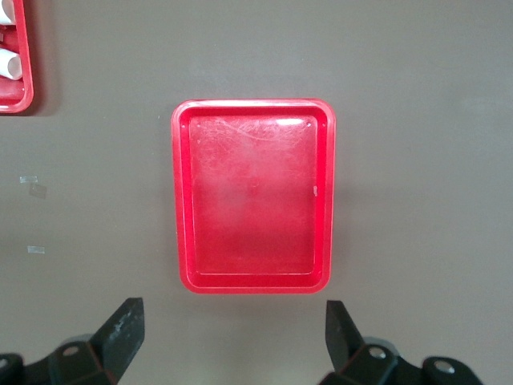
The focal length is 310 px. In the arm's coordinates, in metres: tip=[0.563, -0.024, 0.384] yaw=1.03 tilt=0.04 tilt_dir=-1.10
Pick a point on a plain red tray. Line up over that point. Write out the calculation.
Plain red tray: at (252, 193)
Where the gripper would land: (255, 194)
Offset right in the picture ≈ -0.004 m
Offset up in the picture ≈ 0.001 m
Picture right, in the arm's axes = (cos(yaw), sin(yaw)) = (cos(1.03), sin(1.03)) = (0.515, 0.857)
Picture up, in the arm's axes = (-sin(yaw), cos(yaw)) = (-0.857, 0.515)
Move = offset right * picture right + offset up * picture up = -0.004 * (0.515, 0.857) + 0.001 * (-0.857, 0.515) = (-0.003, -0.003) m
Target = tip + move = (0.563, -0.024) + (-0.003, -0.003) = (0.560, -0.027) m
Length of the move = sqrt((-0.003)^2 + (-0.003)^2) = 0.004 m
Already lined up (within 0.02 m)? 0.004 < 0.02, so yes
